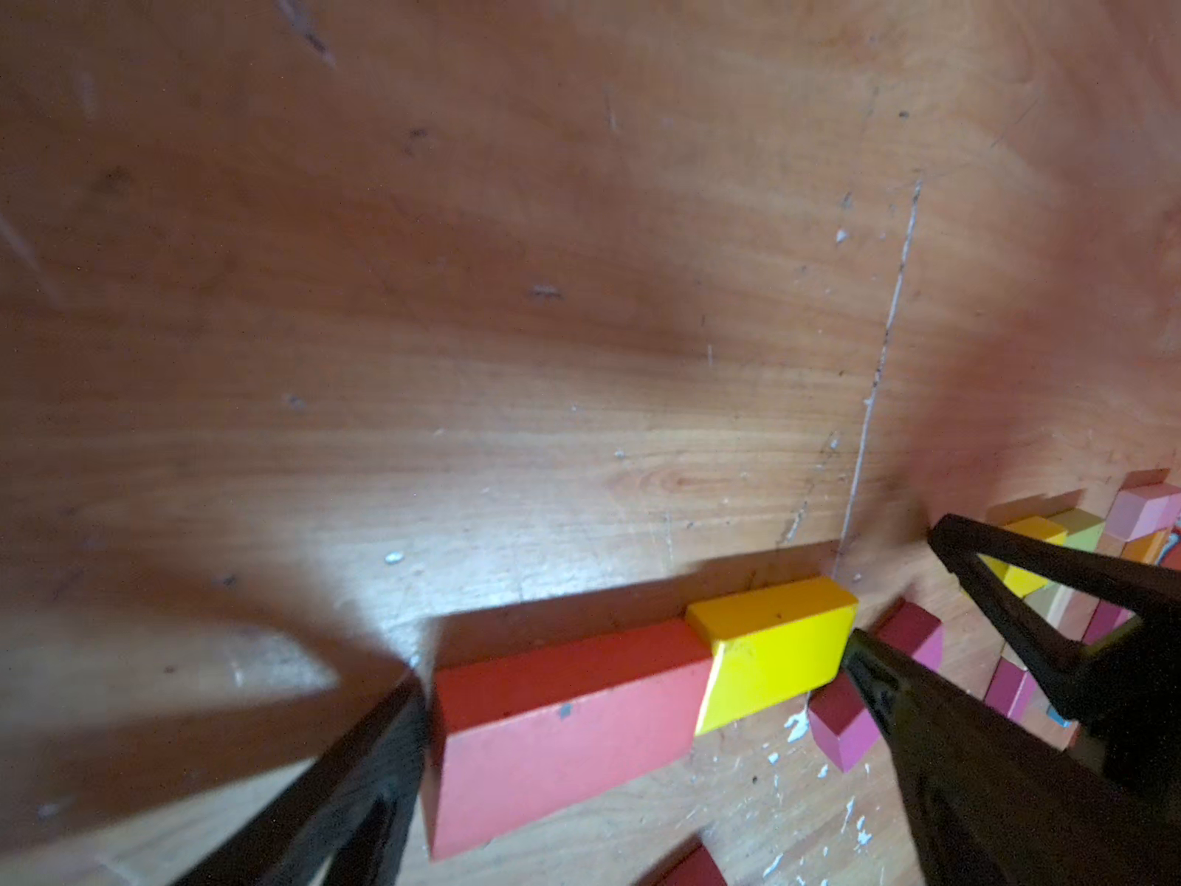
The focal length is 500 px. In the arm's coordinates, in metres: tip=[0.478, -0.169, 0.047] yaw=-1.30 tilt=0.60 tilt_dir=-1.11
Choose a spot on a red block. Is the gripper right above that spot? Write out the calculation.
Red block: at (562, 720)
Where the gripper would land: (620, 660)
Error right in the image: about -0.016 m
Error up in the image: about -0.004 m
Image right, in the arm's axes = (cos(yaw), sin(yaw)) = (cos(-1.30), sin(-1.30)) = (0.267, -0.964)
Image up, in the arm's axes = (-sin(yaw), cos(yaw)) = (0.964, 0.267)
Move = error right * image right + error up * image up = -0.016 * (0.267, -0.964) + (-0.004) * (0.964, 0.267) = (-0.008, 0.014) m
New position = tip + move = (0.478, -0.169) + (-0.008, 0.014) = (0.470, -0.155) m
Distance to move = sqrt((-0.008)^2 + 0.014^2) = 0.016 m
Lined up (within 0.02 m)? 0.016 < 0.02, so yes
